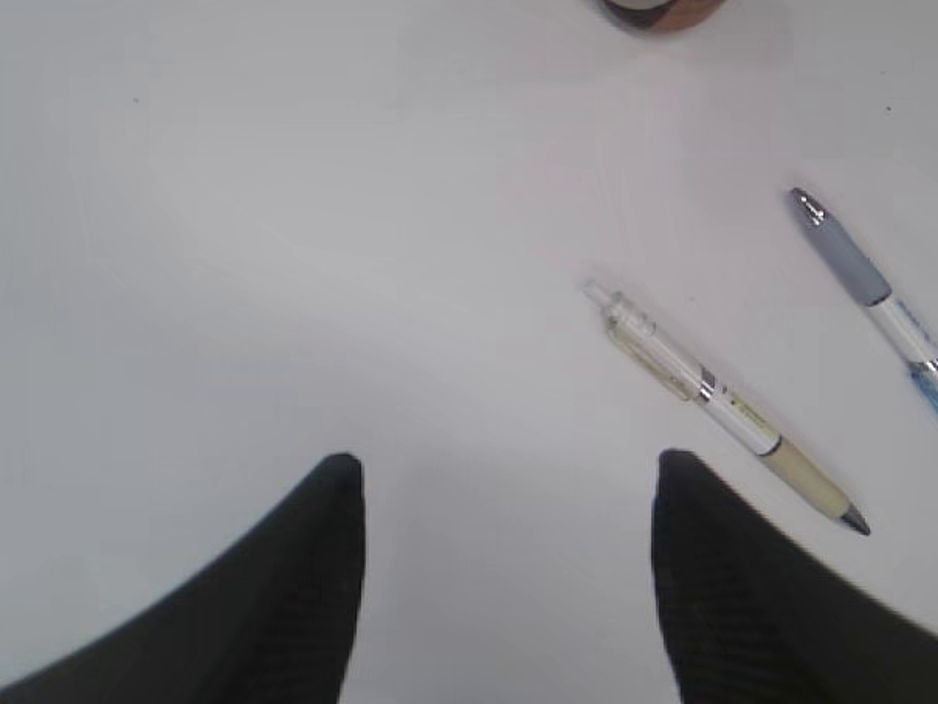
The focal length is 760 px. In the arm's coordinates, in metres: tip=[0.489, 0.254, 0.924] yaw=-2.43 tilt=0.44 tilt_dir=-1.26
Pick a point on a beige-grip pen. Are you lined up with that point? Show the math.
Beige-grip pen: pixel (631, 327)
Where the gripper would land: (422, 405)
Gap right in the picture: about 0.079 m
Gap up in the picture: about 0.030 m
Picture right, in the arm's axes = (cos(yaw), sin(yaw)) = (cos(-2.43), sin(-2.43)) = (-0.757, -0.653)
Picture up, in the arm's axes = (-sin(yaw), cos(yaw)) = (0.653, -0.757)
Move = gap right * picture right + gap up * picture up = 0.079 * (-0.757, -0.653) + 0.030 * (0.653, -0.757) = (-0.040, -0.074) m
Target = tip + move = (0.489, 0.254) + (-0.040, -0.074) = (0.449, 0.180) m
Length of the move = sqrt((-0.040)^2 + (-0.074)^2) = 0.084 m
Lined up (within 0.02 m)? 0.084 >= 0.02, so no
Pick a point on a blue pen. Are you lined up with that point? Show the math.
Blue pen: pixel (935, 377)
Where the gripper would land: (422, 405)
Gap right in the picture: about 0.207 m
Gap up in the picture: about 0.012 m
Picture right, in the arm's axes = (cos(yaw), sin(yaw)) = (cos(-2.43), sin(-2.43)) = (-0.757, -0.653)
Picture up, in the arm's axes = (-sin(yaw), cos(yaw)) = (0.653, -0.757)
Move = gap right * picture right + gap up * picture up = 0.207 * (-0.757, -0.653) + 0.012 * (0.653, -0.757) = (-0.149, -0.144) m
Target = tip + move = (0.489, 0.254) + (-0.149, -0.144) = (0.340, 0.110) m
Length of the move = sqrt((-0.149)^2 + (-0.144)^2) = 0.207 m
Lined up (within 0.02 m)? 0.207 >= 0.02, so no
